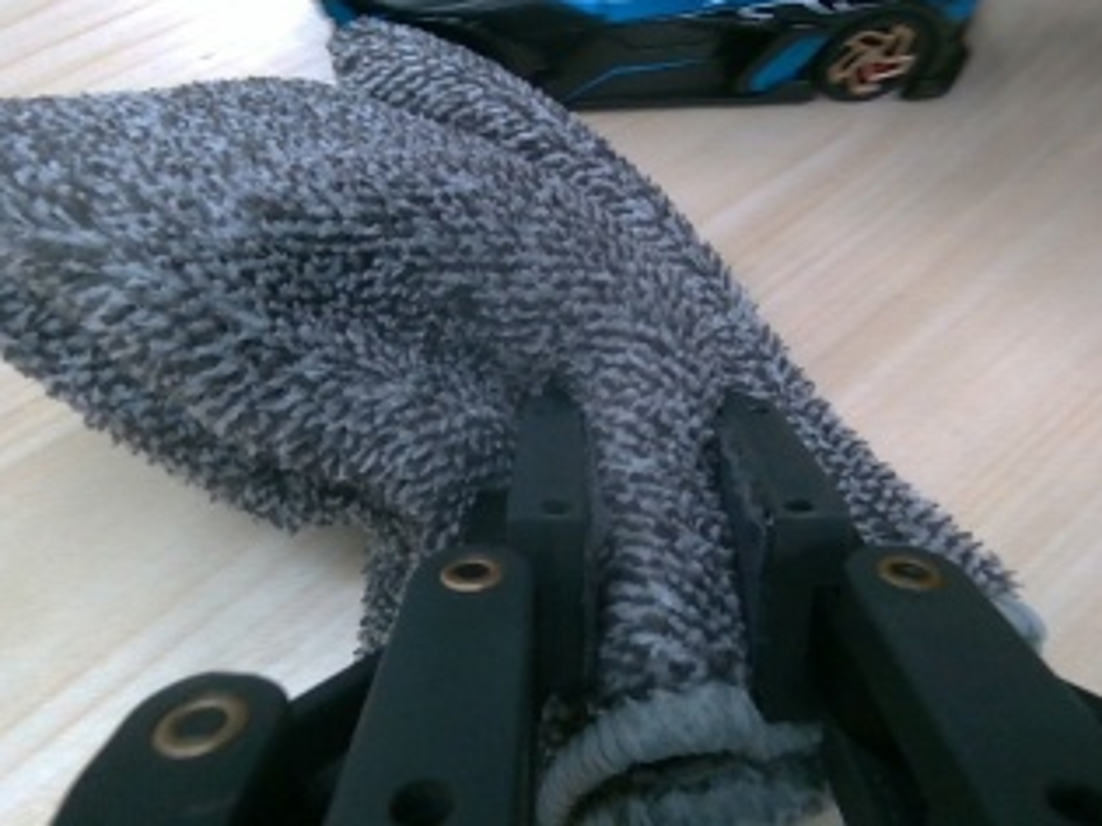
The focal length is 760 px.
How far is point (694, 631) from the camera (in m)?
0.08
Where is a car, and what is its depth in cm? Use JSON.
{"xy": [613, 47], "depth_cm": 14.8}
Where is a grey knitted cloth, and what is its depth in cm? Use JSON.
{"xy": [285, 267], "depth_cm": 8.3}
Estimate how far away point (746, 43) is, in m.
0.15
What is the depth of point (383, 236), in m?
0.09
